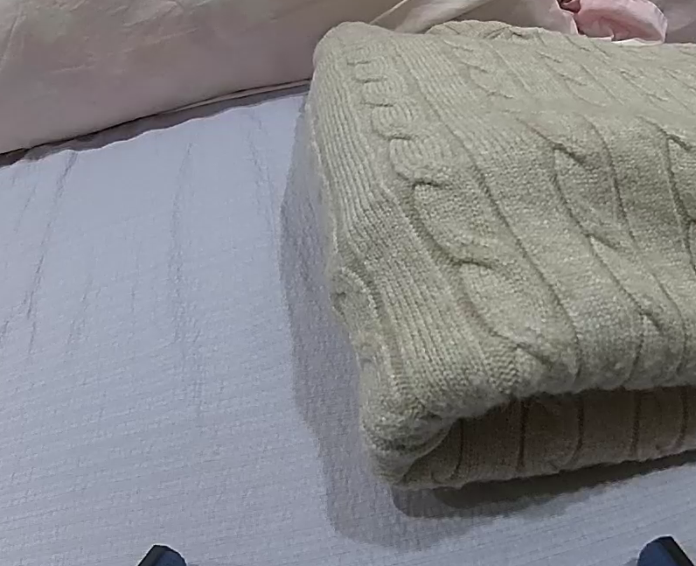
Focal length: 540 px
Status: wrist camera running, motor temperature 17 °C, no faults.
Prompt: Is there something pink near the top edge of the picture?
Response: Yes, there is a bit of pink fabric near the top right.

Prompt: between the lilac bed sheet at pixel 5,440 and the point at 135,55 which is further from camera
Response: the point at 135,55

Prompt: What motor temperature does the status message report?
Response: 17 °C

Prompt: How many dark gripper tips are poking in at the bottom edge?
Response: Two

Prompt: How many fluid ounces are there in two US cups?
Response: 16 fluid ounces

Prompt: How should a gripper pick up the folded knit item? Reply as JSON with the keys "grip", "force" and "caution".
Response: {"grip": "pinch several layers at the folded edge", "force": "gentle", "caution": "avoid snagging the yarn or letting the fold come undone"}

